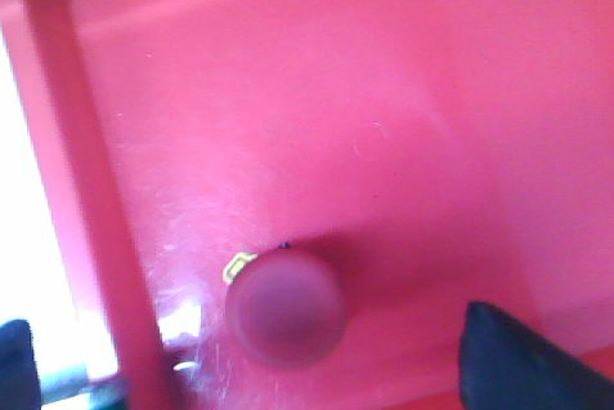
lateral correction for the red plastic tray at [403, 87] - right
gripper advance to level with the red plastic tray - 176 mm
